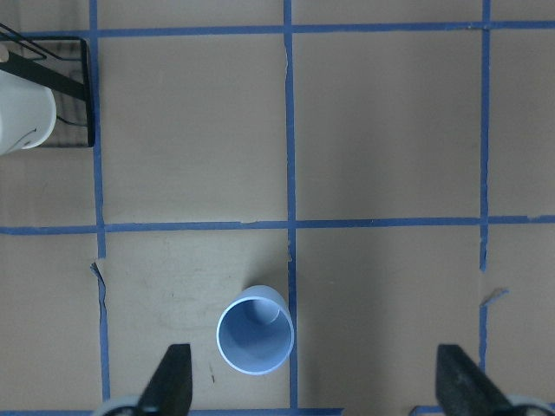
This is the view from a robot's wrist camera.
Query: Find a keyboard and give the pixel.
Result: not in this picture
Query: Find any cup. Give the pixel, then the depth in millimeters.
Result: (257,334), 491 mm
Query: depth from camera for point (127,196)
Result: roughly 515 mm
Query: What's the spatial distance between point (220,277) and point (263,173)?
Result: roughly 144 mm
